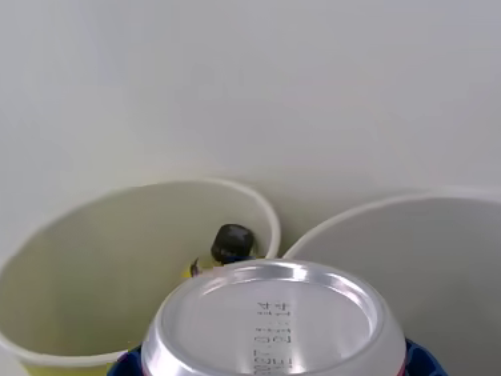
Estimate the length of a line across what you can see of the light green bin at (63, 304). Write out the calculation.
Physical span ≈ 19.7 cm
Edge pixels: (21, 363), (226, 180)
Span in pixels = √((226 − 21)² + (363 − 180)²) = 275 px
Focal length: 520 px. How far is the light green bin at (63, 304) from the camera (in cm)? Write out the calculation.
Distance = focal length × physical span / span in pixels = 520 × 19.7 / 275 = 37.3 cm
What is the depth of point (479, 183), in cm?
36.1
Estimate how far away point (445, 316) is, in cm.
38.0
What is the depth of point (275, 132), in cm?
40.1
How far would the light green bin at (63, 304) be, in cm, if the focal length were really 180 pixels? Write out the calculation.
Distance = focal length × physical span / span in pixels = 180 × 19.7 / 275 = 12.9 cm
